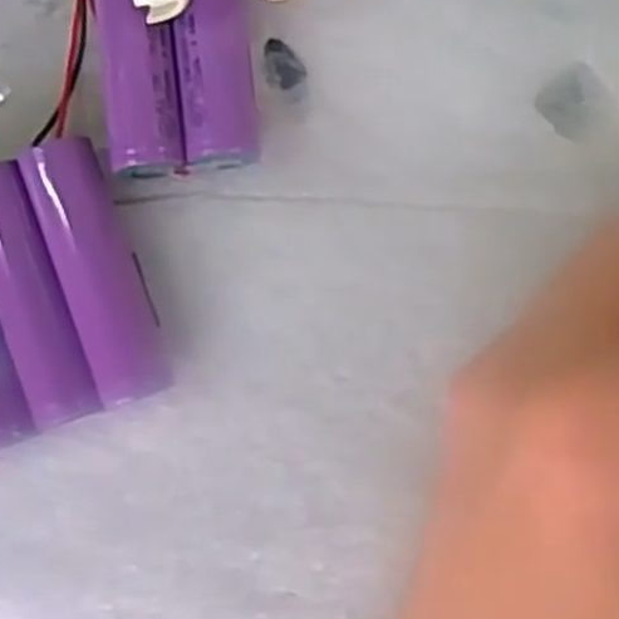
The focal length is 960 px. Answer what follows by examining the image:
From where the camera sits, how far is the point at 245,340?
9.63 inches

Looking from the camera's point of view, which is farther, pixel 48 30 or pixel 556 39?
pixel 48 30

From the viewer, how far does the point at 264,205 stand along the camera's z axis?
0.800 feet

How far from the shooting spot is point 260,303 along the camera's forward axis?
244 millimetres

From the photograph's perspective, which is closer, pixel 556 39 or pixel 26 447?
pixel 556 39

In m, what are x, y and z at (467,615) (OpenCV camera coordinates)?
(0.031, 0.059, 0.186)

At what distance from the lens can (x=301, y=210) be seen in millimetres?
242

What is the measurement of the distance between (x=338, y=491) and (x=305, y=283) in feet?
0.171

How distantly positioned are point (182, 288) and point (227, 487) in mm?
52

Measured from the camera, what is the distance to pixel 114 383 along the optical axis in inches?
9.41

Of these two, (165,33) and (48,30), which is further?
(48,30)

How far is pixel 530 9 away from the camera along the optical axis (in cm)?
23.2

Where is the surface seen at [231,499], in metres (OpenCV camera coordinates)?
(-0.019, 0.047, 0.246)

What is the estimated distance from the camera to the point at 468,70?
236mm

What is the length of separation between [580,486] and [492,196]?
9.4cm

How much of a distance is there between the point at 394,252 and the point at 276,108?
1.97 inches

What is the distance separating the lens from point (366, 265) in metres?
0.240

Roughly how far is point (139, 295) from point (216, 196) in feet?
0.104

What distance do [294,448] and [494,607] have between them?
0.248 feet

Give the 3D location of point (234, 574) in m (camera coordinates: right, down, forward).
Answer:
(-0.018, 0.066, 0.246)

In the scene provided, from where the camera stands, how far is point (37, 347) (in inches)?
9.47
